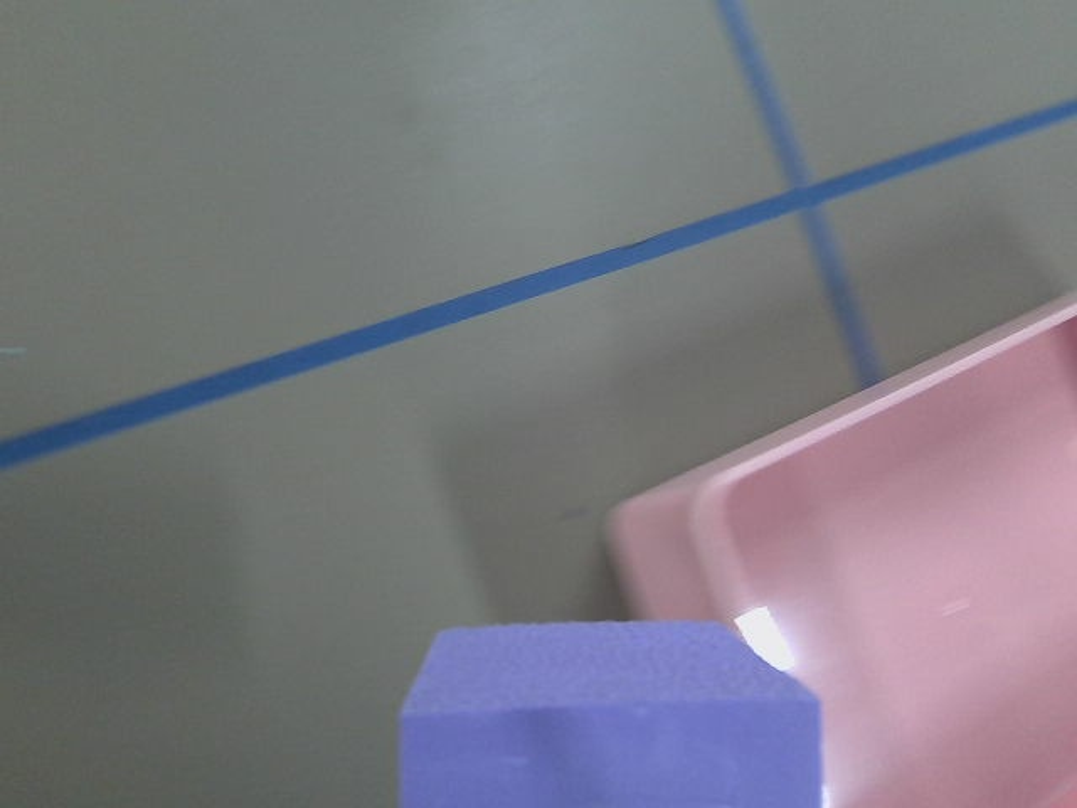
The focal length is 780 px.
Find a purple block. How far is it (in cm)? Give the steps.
Pixel: (608, 717)
Edge pixels: (403, 715), (818, 715)
Apparent size = 818 - 403 = 415 px
Actual size ≈ 5.9 cm
Distance from the camera = focal length × actual size / apparent size = 780 × 5.9 / 415 = 11.1 cm
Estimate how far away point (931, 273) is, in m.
0.465
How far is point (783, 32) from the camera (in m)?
0.444
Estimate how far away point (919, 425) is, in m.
0.427
